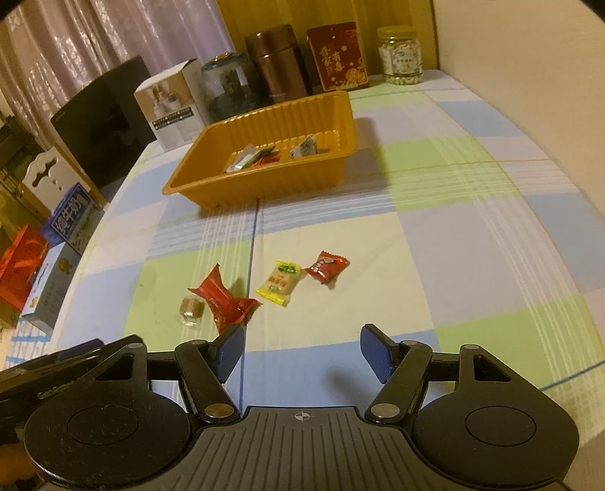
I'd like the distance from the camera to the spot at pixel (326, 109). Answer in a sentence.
The spot at pixel (326, 109) lies at roughly 43 cm from the camera.
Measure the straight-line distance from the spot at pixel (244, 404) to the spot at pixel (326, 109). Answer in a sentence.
The actual distance between the spot at pixel (244, 404) and the spot at pixel (326, 109) is close to 45 cm.
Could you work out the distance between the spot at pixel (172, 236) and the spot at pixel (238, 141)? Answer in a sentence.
The real-world distance between the spot at pixel (172, 236) and the spot at pixel (238, 141) is approximately 22 cm.
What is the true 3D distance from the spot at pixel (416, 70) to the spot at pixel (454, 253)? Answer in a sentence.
The 3D distance between the spot at pixel (416, 70) and the spot at pixel (454, 253) comes to 50 cm.
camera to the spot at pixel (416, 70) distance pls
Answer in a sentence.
The distance from the camera to the spot at pixel (416, 70) comes out to 50 cm.
